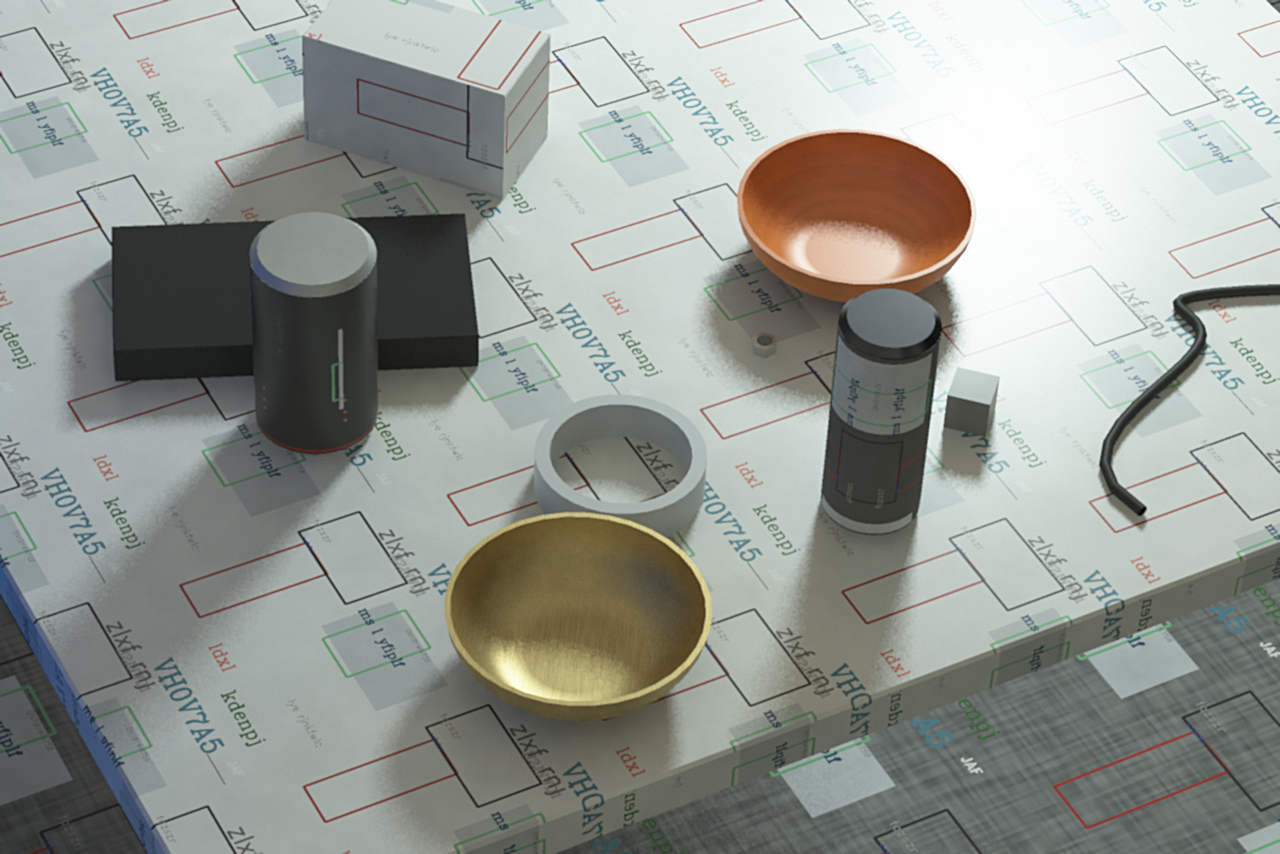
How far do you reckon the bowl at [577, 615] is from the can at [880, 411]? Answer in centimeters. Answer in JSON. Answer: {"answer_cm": 19}
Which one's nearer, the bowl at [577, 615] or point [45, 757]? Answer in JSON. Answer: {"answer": "bowl at [577, 615]"}
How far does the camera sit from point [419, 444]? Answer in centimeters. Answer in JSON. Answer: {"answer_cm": 210}
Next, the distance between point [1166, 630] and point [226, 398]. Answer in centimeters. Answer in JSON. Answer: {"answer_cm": 128}
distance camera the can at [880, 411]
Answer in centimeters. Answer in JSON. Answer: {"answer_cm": 199}
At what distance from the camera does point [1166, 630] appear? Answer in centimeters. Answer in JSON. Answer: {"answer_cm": 320}
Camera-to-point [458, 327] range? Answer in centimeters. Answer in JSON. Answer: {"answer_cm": 213}
